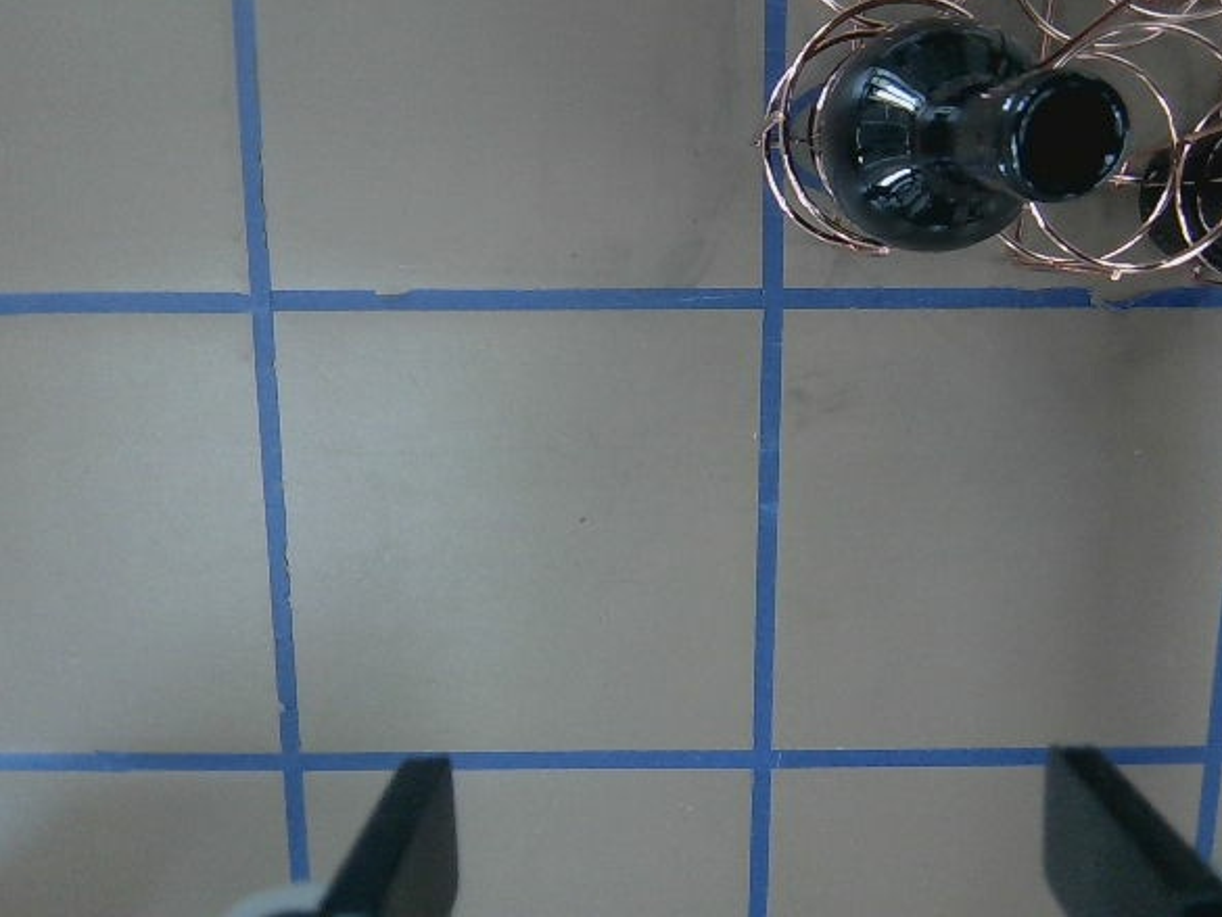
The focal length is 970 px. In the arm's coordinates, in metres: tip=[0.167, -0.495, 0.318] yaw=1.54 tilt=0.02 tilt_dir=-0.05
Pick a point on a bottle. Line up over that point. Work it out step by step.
Bottle: at (943, 132)
Going straight down, the gripper lands at: (697, 460)
Error right in the picture ≈ 0.062 m
Error up in the picture ≈ 0.122 m
Picture right, in the arm's axes = (cos(yaw), sin(yaw)) = (cos(1.54), sin(1.54)) = (0.031, 1.000)
Picture up, in the arm's axes = (-sin(yaw), cos(yaw)) = (-1.000, 0.031)
Move = error right × picture right + error up × picture up = 0.062 × (0.031, 1.000) + 0.122 × (-1.000, 0.031) = (-0.120, 0.066) m
New position = tip + move = (0.167, -0.495) + (-0.120, 0.066) = (0.047, -0.429) m
Length of the move = √((-0.120)² + 0.066²) = 0.137 m
Lined up already (within 0.02 m)? 0.137 ≥ 0.02, so no
